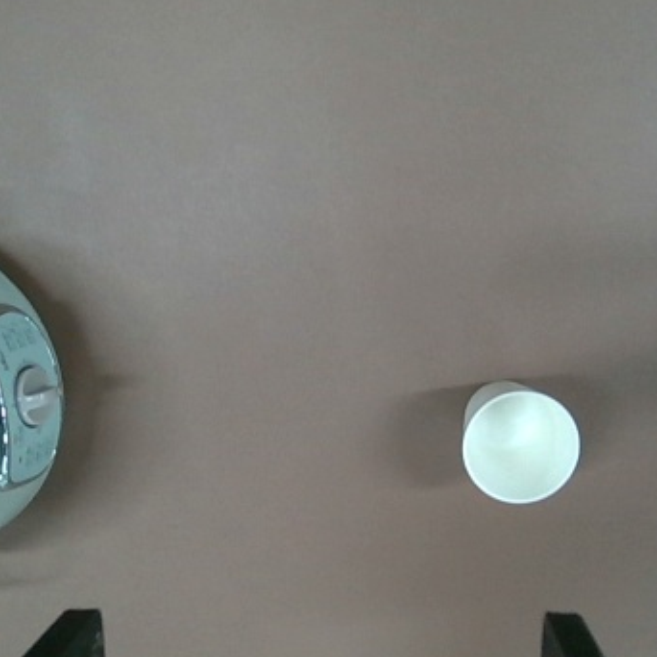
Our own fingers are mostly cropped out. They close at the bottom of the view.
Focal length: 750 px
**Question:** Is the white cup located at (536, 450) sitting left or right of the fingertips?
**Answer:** right

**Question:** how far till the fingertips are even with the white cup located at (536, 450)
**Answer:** about 35 centimetres

